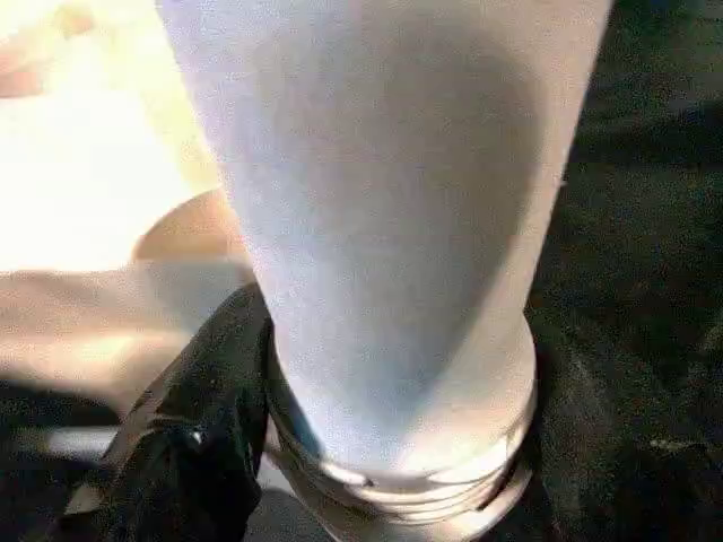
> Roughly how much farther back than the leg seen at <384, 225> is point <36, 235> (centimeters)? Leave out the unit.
13.0
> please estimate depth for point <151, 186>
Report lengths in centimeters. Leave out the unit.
19.5
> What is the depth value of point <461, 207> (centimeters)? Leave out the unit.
4.6
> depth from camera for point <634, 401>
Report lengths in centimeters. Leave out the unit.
6.6
